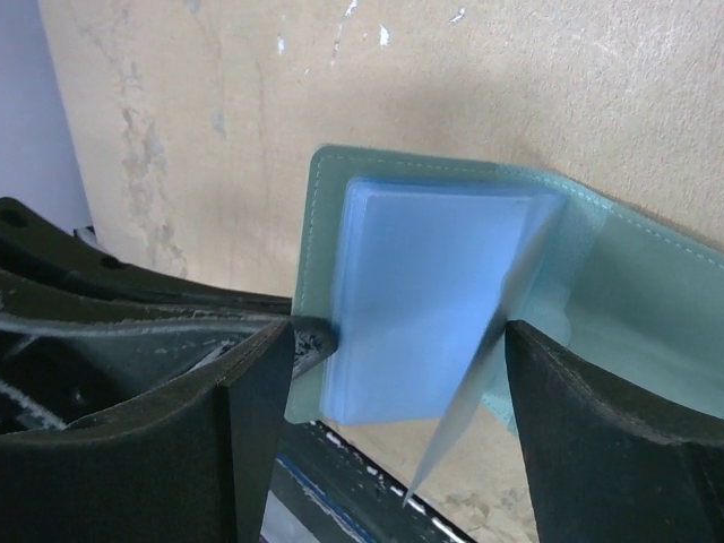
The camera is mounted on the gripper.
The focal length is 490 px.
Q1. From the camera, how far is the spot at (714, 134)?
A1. 12.0 centimetres

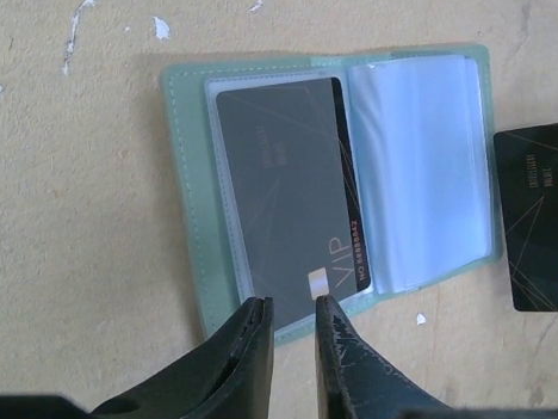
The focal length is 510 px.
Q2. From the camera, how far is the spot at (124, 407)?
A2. 7.1 centimetres

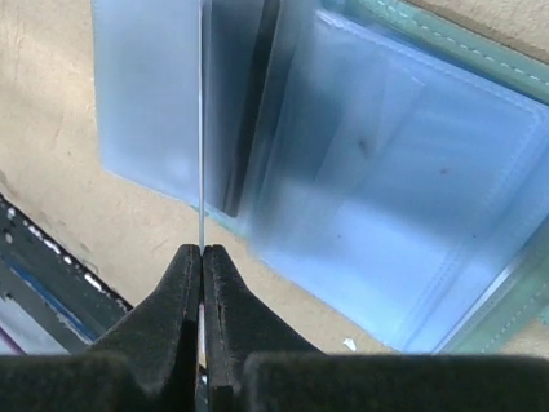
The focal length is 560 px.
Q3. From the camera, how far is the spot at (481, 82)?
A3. 12.0 centimetres

